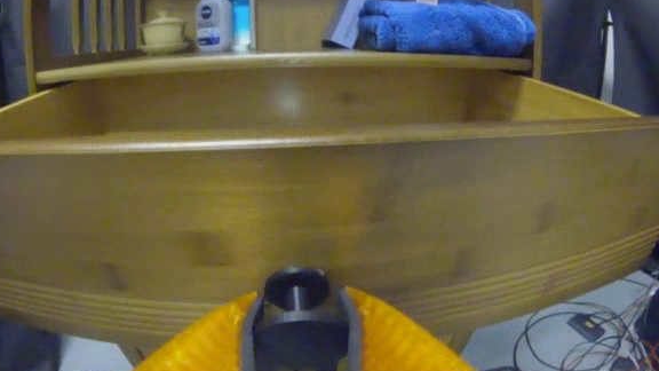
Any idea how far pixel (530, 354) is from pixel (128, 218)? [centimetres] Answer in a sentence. That's roughly 98.8 centimeters.
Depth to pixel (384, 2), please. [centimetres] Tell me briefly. Estimated at 33.9 centimeters.
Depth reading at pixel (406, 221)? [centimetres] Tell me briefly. Looks like 14.3 centimeters.
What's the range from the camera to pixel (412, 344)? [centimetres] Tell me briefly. Roughly 10.3 centimeters from the viewpoint.
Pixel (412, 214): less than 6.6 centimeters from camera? no
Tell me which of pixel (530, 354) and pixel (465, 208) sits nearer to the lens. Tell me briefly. Pixel (465, 208), by the look of it.
